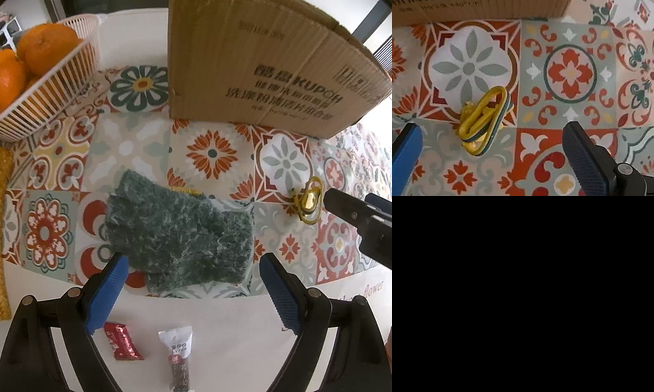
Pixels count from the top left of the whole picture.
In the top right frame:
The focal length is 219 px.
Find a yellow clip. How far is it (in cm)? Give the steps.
Position in the image: (483, 120)
Edge pixels: (464, 147), (501, 86)
Span in pixels = √((501 − 464)² + (147 − 86)²) = 71 px
Actual span ≈ 5.8 cm
Depth = focal length × actual span / span in pixels = 219 × 5.8 / 71 = 17.9 cm
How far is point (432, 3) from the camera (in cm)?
17.0
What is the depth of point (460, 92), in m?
0.193
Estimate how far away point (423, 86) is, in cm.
19.8
